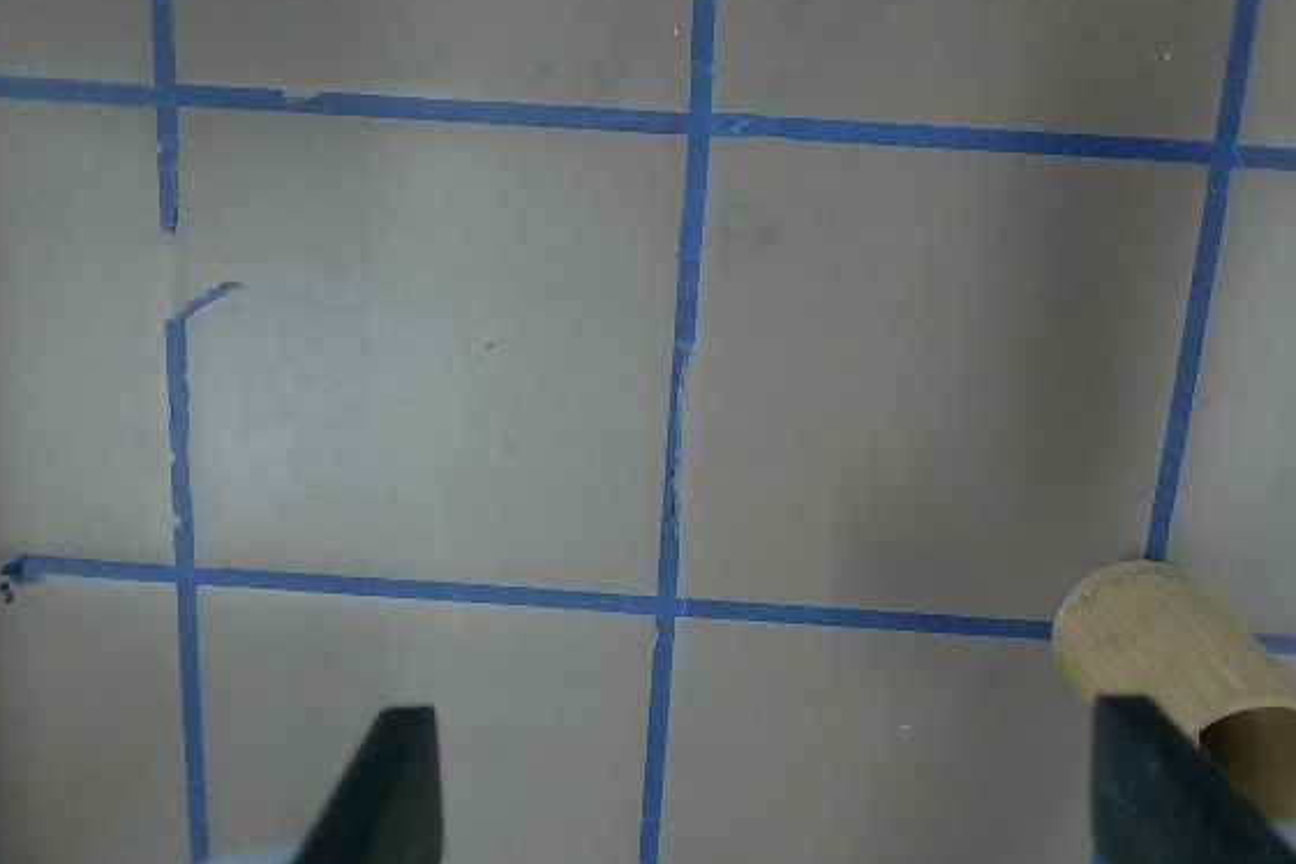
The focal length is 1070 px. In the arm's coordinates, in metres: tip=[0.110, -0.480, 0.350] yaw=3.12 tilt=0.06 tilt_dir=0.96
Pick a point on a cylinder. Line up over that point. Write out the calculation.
Cylinder: at (1140, 631)
Going straight down, the gripper lands at: (729, 341)
Error right in the image ≈ 0.178 m
Error up in the image ≈ -0.124 m
Image right, in the arm's axes = (cos(yaw), sin(yaw)) = (cos(3.12), sin(3.12)) = (-1.000, 0.022)
Image up, in the arm's axes = (-sin(yaw), cos(yaw)) = (-0.022, -1.000)
Move = error right × image right + error up × image up = 0.178 × (-1.000, 0.022) + (-0.124) × (-0.022, -1.000) = (-0.175, 0.128) m
Target = tip + move = (0.110, -0.480) + (-0.175, 0.128) = (-0.065, -0.352) m
Length of the move = √((-0.175)² + 0.128²) = 0.217 m
Lined up before the move (within 0.02 m)? 0.217 ≥ 0.02, so no
